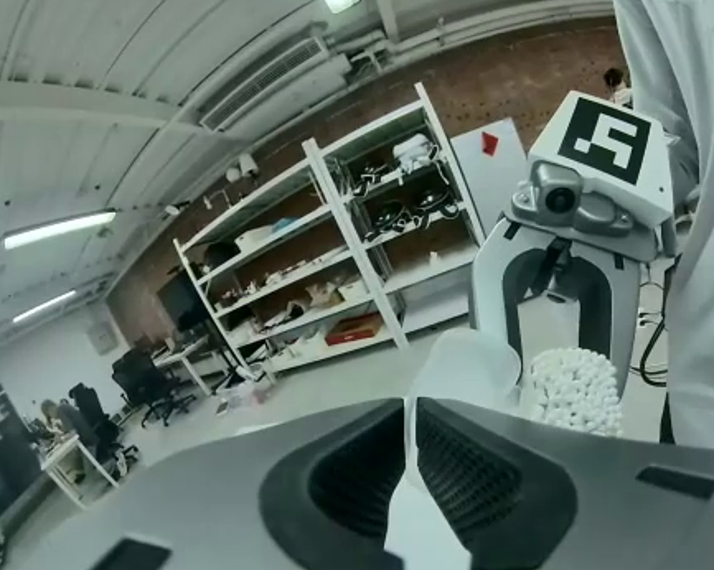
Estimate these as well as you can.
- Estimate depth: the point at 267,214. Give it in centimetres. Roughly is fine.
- About 301 centimetres
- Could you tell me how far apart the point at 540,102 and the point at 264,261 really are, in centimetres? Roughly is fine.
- About 377 centimetres
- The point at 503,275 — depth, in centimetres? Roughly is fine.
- About 14 centimetres
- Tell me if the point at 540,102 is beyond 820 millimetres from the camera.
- Yes
